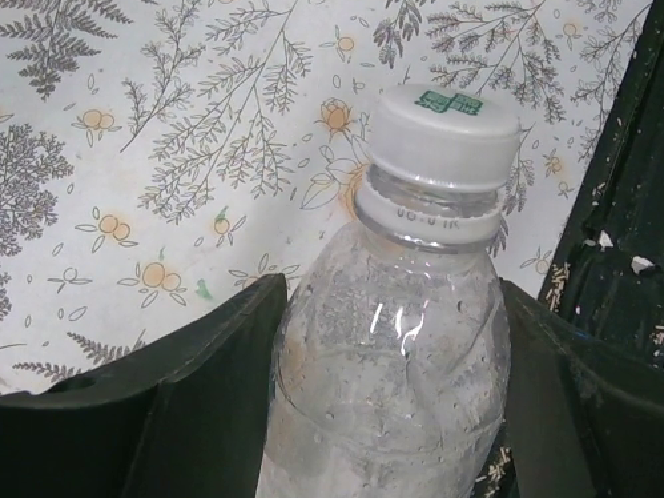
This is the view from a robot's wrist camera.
distance from camera to the label at [433, 101]: 10.2 cm.
dist the bottle at [391, 361] to the label at [433, 101]: 5.3 cm.
the white cap_width: 2.8 cm.
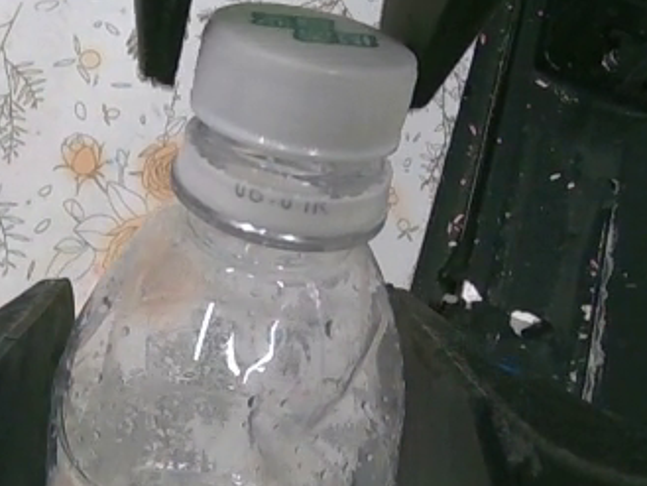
distance from camera to the bottle at [229, 408]: 10.7 cm.
dist the white cap at [297, 83] to the bottle at [229, 408]: 4.5 cm.
